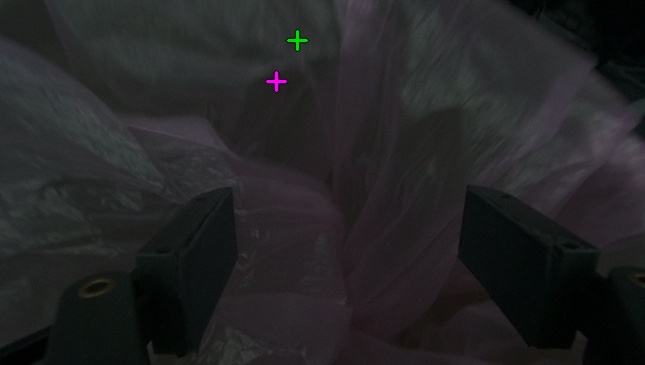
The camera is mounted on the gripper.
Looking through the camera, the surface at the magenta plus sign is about 0.121 metres away.
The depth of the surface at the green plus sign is 0.115 metres.
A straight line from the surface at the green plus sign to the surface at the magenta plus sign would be 0.016 metres long.
